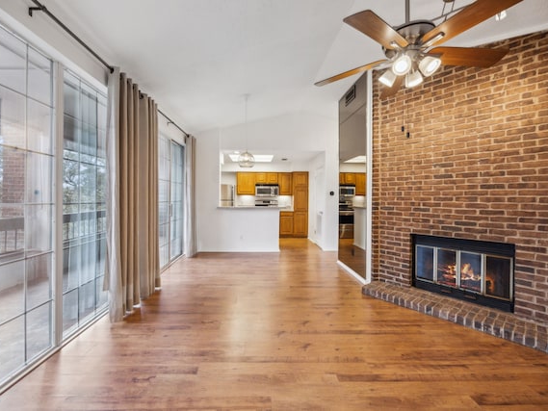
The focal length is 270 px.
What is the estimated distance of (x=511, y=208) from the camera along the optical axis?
2794 millimetres

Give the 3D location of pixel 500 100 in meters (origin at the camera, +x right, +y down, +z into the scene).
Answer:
(2.28, -1.06, 2.85)

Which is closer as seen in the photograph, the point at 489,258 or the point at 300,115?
the point at 489,258

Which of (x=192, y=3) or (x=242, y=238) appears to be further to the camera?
(x=242, y=238)

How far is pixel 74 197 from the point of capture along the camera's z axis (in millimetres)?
2358

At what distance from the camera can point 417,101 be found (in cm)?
343

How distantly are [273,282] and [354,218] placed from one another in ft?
5.42

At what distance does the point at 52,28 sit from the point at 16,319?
2.04 m

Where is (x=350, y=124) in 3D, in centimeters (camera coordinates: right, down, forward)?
(124, -133, 455)

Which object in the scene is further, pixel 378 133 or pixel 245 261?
pixel 245 261

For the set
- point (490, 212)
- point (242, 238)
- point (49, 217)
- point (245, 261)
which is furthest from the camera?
point (242, 238)

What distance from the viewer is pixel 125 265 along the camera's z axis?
2.70m

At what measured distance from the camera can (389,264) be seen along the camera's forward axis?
373 centimetres

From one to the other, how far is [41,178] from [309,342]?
249 cm

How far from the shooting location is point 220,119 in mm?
5345

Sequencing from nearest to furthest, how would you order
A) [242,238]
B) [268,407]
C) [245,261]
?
[268,407] < [245,261] < [242,238]

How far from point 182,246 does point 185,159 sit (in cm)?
181

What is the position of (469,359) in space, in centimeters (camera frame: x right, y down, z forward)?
(150, 119, 217)

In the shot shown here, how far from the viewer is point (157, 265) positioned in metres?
3.56

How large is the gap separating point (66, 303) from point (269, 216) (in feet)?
14.3

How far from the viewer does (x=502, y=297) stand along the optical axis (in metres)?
2.90

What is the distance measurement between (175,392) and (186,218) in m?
4.09

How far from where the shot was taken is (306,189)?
27.4 feet
